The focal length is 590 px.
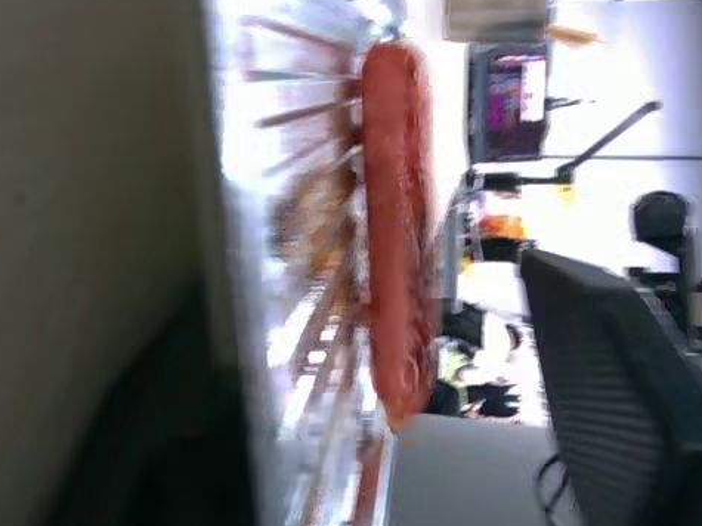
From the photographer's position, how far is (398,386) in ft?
0.439

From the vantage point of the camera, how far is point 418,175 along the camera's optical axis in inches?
5.29

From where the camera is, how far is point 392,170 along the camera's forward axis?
12.9 cm

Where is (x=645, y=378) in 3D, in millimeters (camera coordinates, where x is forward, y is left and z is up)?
(64, -32, -13)

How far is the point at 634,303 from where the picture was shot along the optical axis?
0.071 m

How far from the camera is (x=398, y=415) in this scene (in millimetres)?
134

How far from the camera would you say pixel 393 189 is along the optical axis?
0.130m

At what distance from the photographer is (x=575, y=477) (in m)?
0.081

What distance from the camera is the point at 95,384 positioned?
0.065m

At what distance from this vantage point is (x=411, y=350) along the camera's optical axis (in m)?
0.135
